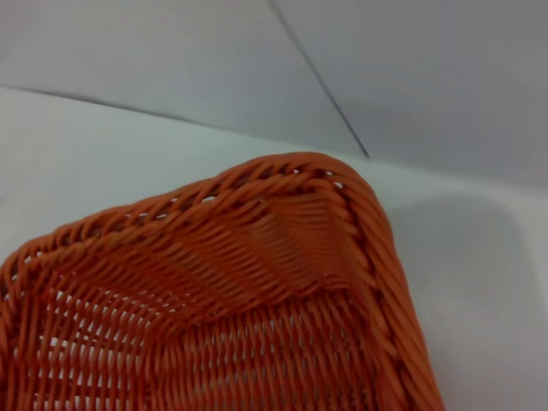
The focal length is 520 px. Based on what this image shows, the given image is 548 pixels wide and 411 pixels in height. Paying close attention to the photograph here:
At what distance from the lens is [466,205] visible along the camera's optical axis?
0.30 metres

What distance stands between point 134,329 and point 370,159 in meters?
0.19

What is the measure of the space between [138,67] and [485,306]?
287 mm

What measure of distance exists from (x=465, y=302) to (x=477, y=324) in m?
0.01

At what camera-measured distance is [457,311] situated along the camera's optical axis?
0.929 feet

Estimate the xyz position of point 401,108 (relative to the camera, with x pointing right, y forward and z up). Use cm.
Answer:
(6.4, 27.4, 5.2)

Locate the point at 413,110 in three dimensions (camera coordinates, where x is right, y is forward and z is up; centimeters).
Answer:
(7.0, 27.2, 5.0)

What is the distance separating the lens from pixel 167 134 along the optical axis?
0.46 meters

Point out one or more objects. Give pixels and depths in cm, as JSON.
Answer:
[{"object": "orange basket", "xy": [213, 300], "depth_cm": 31.8}]

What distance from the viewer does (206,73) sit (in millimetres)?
342

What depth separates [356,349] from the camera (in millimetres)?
284

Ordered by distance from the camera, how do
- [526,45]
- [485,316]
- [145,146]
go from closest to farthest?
[526,45] → [485,316] → [145,146]

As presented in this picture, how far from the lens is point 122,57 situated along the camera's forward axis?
0.39 meters

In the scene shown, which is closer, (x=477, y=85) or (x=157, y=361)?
(x=477, y=85)

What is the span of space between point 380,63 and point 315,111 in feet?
0.26

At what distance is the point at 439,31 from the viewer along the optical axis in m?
0.21

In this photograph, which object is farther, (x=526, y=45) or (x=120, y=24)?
(x=120, y=24)

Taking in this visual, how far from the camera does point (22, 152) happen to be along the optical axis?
1.861 ft
